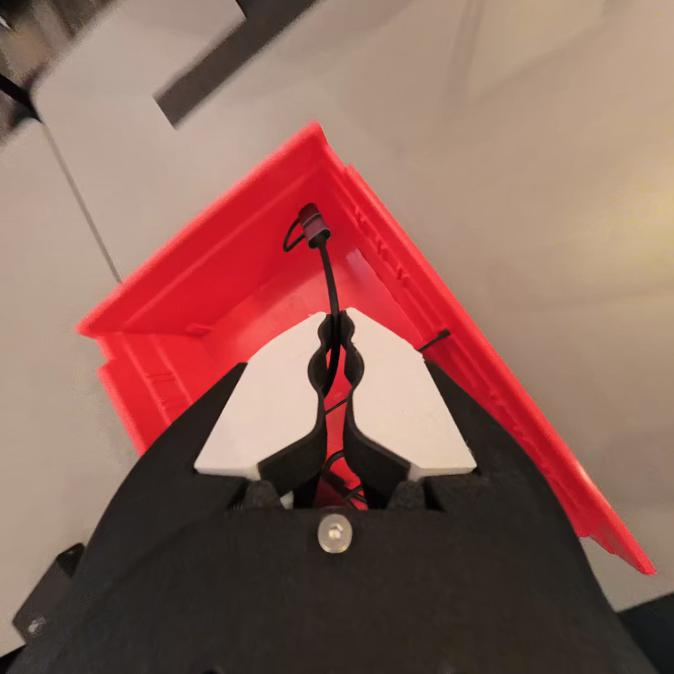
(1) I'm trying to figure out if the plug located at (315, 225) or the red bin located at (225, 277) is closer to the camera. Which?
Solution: plug
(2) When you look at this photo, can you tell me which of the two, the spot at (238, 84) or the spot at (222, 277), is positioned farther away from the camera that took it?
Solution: spot at (238, 84)
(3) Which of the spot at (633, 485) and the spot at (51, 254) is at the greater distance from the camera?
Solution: spot at (51, 254)
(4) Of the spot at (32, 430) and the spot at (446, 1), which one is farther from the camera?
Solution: spot at (32, 430)
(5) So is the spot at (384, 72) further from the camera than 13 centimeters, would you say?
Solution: yes
